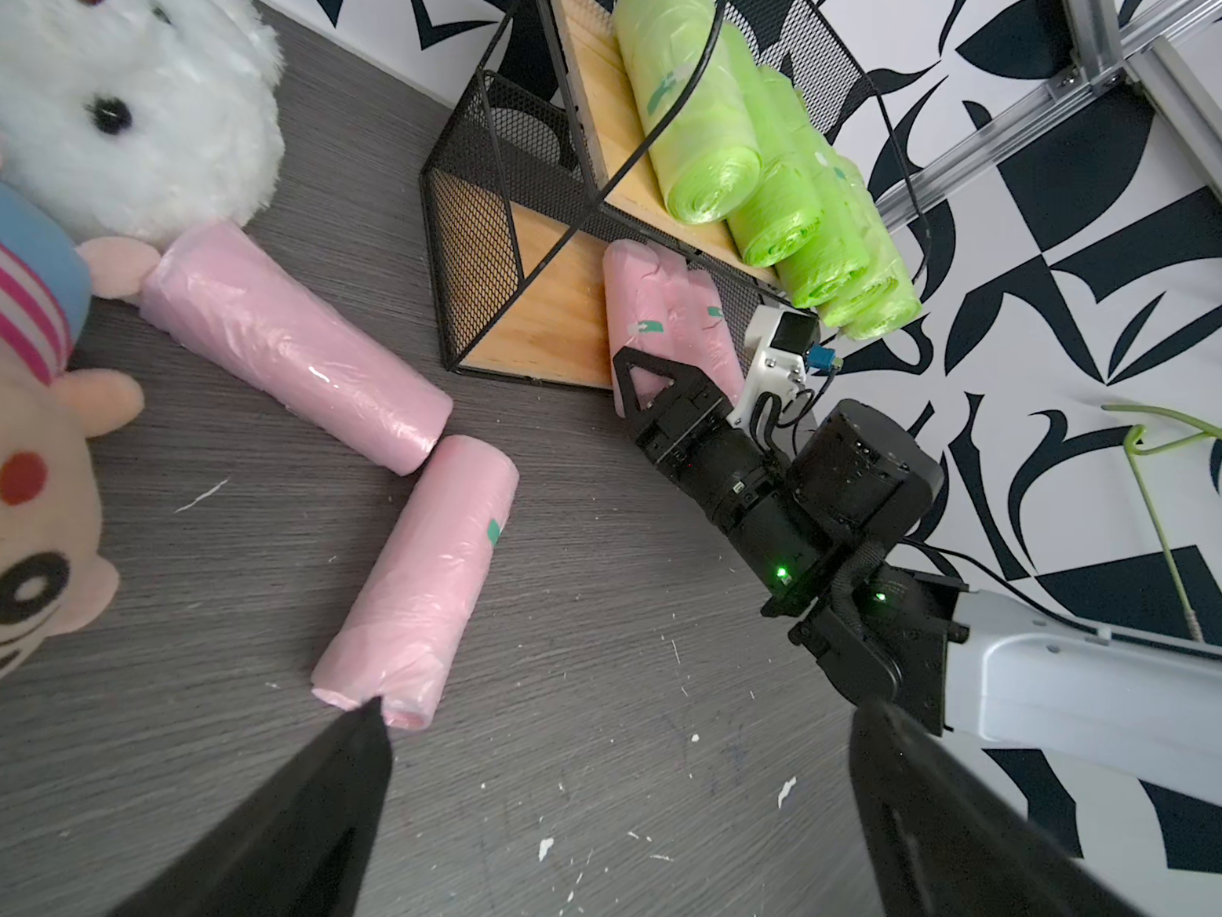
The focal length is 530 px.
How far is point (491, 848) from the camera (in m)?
0.270
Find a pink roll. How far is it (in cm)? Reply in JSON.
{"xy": [222, 298], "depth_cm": 23.1}
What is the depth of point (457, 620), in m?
0.257
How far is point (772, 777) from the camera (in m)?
0.428
